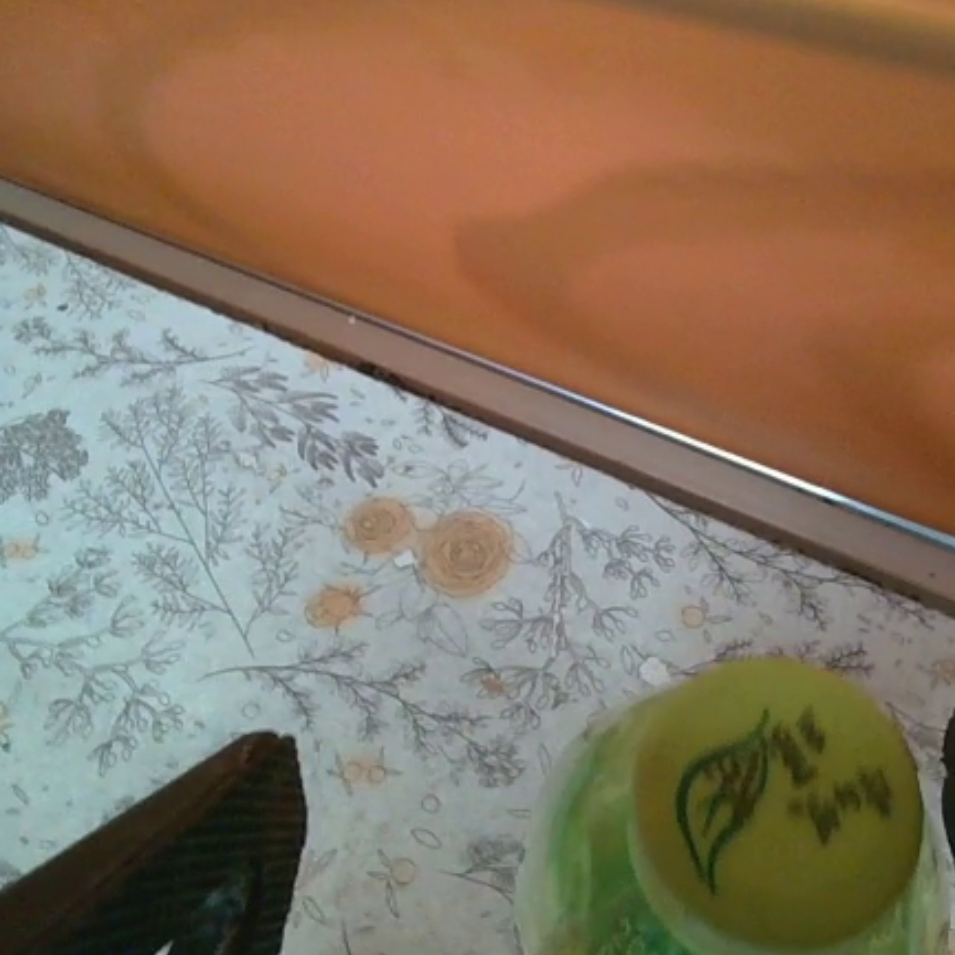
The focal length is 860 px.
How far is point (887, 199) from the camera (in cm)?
26.7
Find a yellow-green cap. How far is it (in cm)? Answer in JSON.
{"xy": [781, 817], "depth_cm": 8.3}
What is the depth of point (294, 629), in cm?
33.7
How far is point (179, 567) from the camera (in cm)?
35.5
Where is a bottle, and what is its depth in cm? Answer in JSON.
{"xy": [731, 845], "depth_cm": 8.2}
